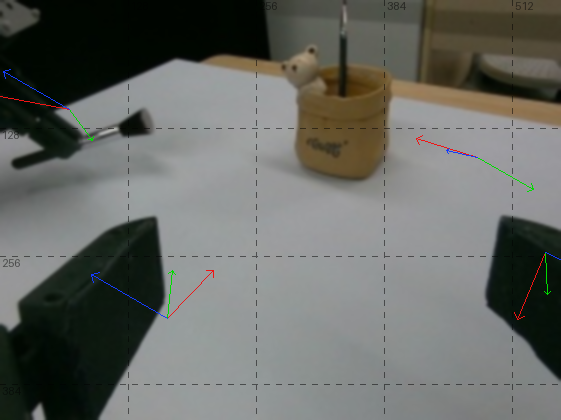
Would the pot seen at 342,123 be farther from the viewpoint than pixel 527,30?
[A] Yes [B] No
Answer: [B] No
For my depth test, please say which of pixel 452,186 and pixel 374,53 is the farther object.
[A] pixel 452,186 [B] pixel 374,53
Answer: [B] pixel 374,53
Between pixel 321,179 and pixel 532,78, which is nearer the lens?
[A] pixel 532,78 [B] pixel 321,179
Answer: [B] pixel 321,179
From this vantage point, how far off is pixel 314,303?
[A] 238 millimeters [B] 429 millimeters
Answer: [A] 238 millimeters
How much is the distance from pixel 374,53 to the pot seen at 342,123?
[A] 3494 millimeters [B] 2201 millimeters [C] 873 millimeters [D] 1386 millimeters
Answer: [D] 1386 millimeters
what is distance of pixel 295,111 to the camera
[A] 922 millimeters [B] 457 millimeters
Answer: [B] 457 millimeters
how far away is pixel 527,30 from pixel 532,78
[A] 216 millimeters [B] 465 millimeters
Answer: [B] 465 millimeters
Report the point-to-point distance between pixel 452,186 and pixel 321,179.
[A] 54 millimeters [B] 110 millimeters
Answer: [B] 110 millimeters
